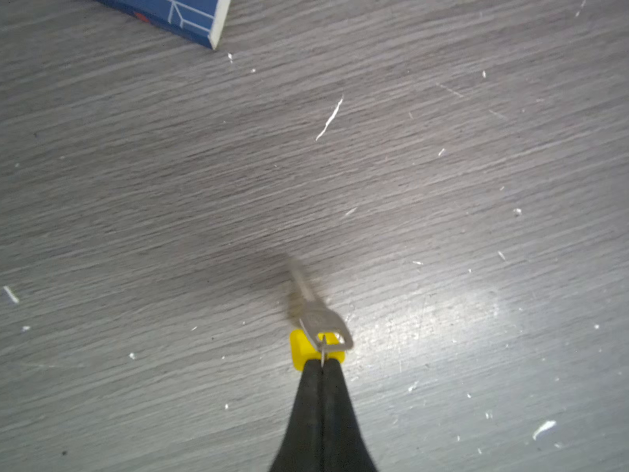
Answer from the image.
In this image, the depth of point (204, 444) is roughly 15.6 cm.
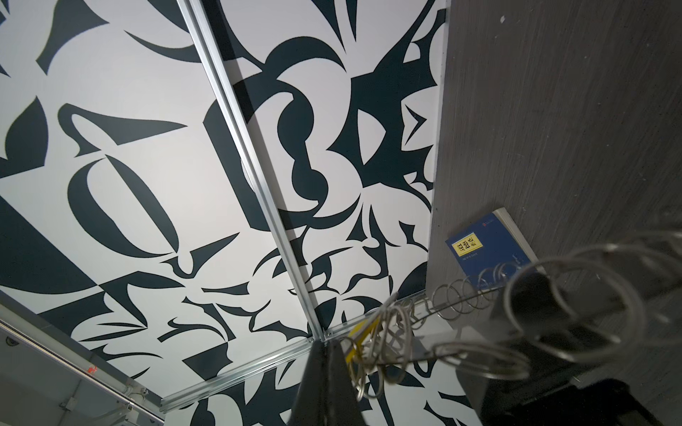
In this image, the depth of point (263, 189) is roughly 48.9 cm.
